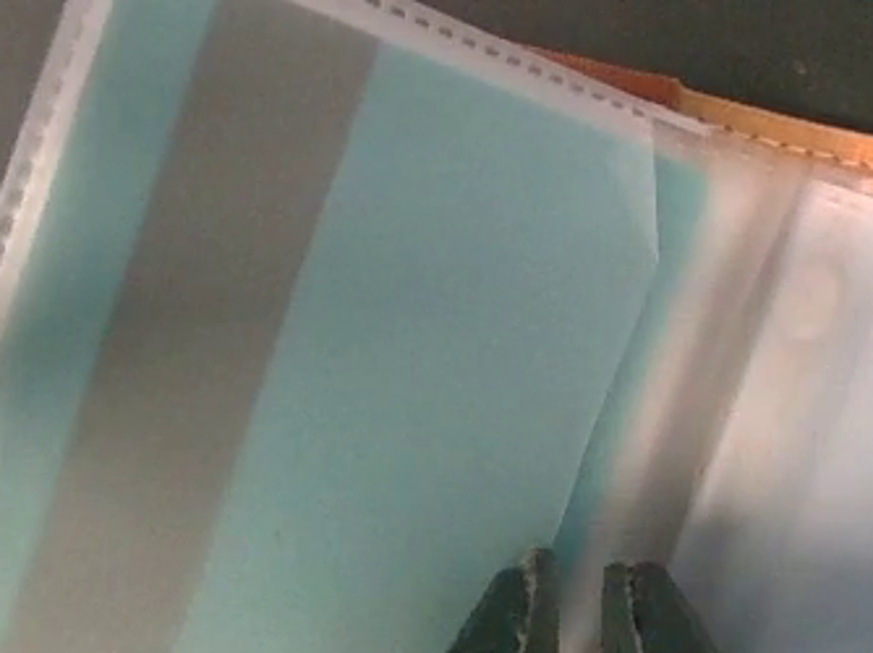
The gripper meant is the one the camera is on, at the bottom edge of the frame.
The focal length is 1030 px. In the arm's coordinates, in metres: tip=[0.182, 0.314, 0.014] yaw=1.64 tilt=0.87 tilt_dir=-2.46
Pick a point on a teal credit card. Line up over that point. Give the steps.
Teal credit card: pixel (304, 356)
Where the gripper would land: (581, 622)
Gap right in the image ≈ -0.008 m
Gap up in the image ≈ 0.023 m
Image right, in the arm's axes = (cos(yaw), sin(yaw)) = (cos(1.64), sin(1.64)) = (-0.069, 0.998)
Image up, in the arm's axes = (-sin(yaw), cos(yaw)) = (-0.998, -0.069)
Move = gap right · image right + gap up · image up = -0.008 · (-0.069, 0.998) + 0.023 · (-0.998, -0.069) = (-0.022, -0.010) m
Target = tip + move = (0.182, 0.314) + (-0.022, -0.010) = (0.160, 0.304) m
Length of the move = √((-0.022)² + (-0.010)²) = 0.024 m
Lined up to begin with (within 0.02 m)? 0.024 ≥ 0.02, so no
